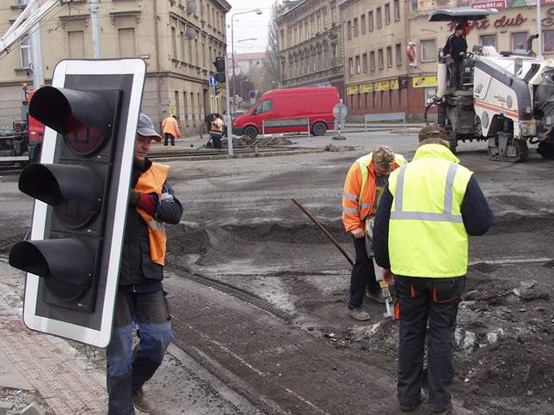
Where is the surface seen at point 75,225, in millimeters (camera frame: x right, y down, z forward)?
(-1075, 97, 3655)

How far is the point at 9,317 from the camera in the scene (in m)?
6.45

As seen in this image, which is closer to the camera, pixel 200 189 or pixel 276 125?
pixel 200 189

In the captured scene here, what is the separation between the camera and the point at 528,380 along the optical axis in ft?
14.8

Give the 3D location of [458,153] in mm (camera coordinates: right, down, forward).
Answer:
(4797, -1428, 17910)

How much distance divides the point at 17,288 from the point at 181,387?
11.9 feet

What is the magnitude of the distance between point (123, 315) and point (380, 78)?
57481mm

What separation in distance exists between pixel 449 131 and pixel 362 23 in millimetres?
47986

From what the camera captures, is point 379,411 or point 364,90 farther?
point 364,90

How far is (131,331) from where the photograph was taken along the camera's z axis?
13.0 feet

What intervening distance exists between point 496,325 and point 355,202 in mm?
1633

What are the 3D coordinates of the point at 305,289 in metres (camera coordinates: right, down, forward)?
(0.31, 0.90, 7.42)

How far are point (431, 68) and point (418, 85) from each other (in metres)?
1.67

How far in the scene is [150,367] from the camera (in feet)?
13.7

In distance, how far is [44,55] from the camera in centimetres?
4195

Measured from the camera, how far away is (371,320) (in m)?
6.18

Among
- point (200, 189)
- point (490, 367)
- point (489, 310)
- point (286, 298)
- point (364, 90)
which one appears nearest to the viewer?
point (490, 367)

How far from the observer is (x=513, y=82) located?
1462 cm

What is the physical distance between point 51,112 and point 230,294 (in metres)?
4.07

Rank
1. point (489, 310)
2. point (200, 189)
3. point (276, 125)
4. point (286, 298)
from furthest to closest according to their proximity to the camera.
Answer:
point (276, 125)
point (200, 189)
point (286, 298)
point (489, 310)

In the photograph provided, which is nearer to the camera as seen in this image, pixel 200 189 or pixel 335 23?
pixel 200 189

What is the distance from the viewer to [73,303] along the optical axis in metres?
3.66

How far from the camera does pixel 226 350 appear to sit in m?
5.49
